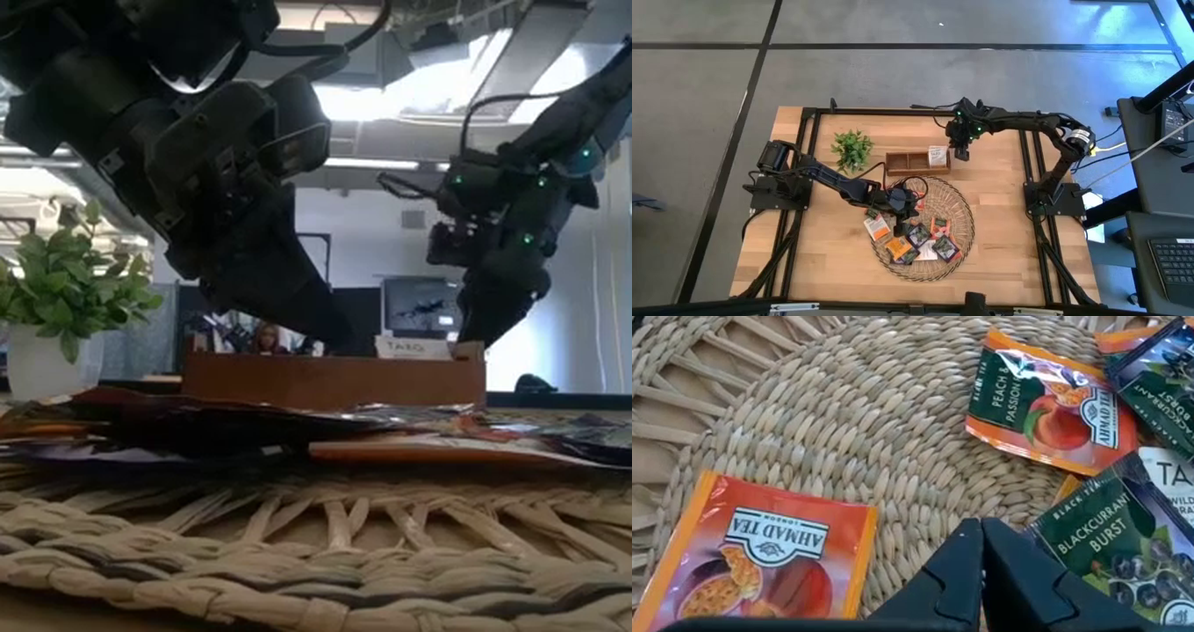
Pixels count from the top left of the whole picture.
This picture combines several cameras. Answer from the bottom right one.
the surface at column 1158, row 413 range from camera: 18 cm
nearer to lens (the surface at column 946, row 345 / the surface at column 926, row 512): the surface at column 926, row 512
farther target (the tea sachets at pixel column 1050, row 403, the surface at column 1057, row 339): the surface at column 1057, row 339
